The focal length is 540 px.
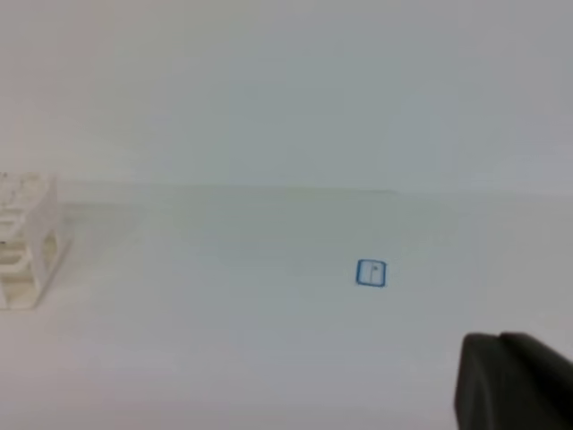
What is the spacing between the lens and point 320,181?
1.882ft

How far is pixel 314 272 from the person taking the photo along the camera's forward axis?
446 millimetres

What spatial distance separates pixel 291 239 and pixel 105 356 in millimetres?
195

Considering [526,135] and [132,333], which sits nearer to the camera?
[132,333]

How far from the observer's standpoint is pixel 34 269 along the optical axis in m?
0.402

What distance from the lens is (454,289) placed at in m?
0.432

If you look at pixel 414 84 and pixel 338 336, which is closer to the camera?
pixel 338 336

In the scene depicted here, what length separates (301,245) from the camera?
48.1 cm

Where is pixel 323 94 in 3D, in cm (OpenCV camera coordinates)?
(4.6, -13.4, 53.5)

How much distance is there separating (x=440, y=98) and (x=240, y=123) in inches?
7.76

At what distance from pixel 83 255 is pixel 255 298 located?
15.0cm

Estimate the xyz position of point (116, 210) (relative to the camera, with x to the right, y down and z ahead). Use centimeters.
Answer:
(-15.2, -1.9, 51.8)

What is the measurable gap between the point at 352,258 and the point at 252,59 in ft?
0.699

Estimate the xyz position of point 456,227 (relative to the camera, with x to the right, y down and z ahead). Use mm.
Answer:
(168, -4, 511)

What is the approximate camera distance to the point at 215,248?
47.2cm

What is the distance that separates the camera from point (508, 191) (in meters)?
0.566

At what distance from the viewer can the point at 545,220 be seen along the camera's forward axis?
0.521 metres

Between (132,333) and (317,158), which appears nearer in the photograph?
(132,333)

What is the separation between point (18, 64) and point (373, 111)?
0.346m

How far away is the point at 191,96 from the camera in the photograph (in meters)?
0.538

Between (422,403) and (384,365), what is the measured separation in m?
0.035
